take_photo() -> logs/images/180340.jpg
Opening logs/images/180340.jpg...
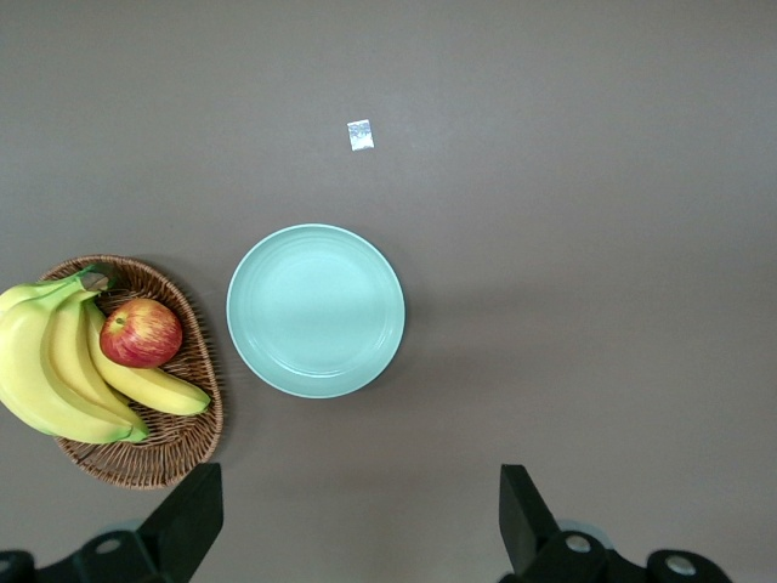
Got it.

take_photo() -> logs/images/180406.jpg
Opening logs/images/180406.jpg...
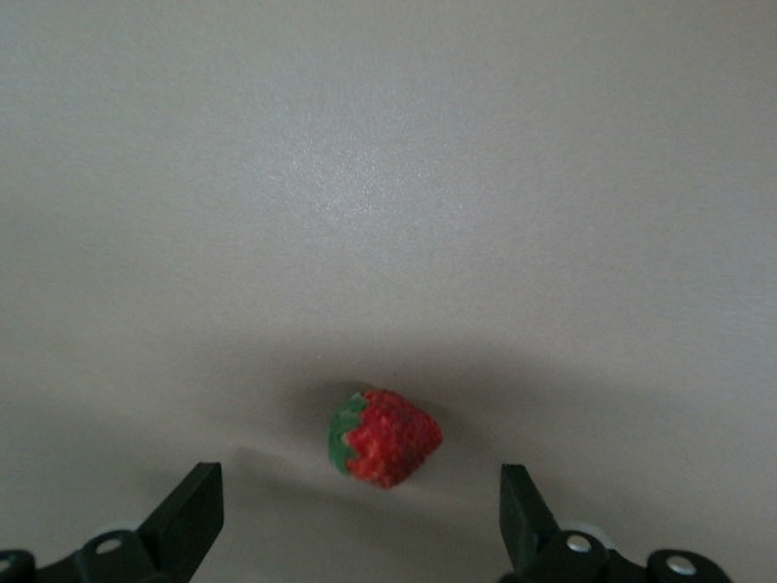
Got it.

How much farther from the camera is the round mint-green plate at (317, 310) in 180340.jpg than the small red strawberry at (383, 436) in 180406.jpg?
39.4 centimeters
